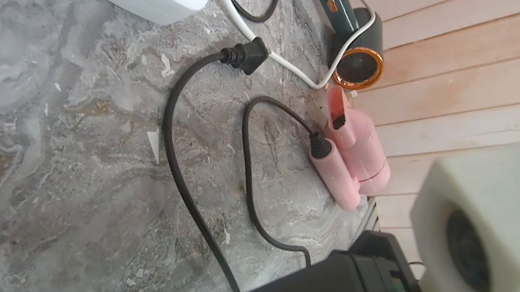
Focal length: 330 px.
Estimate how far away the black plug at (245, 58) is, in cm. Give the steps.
Real size ~ 3.4 cm
Edge pixels: (229, 64), (268, 50)
Size in pixels = sqrt((268 - 229)**2 + (64 - 50)**2) = 41 px
Distance from the camera = focal length * real size / size in pixels = 330 * 3.4 / 41 = 27.4 cm
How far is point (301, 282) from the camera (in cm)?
13.1
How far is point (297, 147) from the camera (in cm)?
37.1
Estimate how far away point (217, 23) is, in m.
0.261
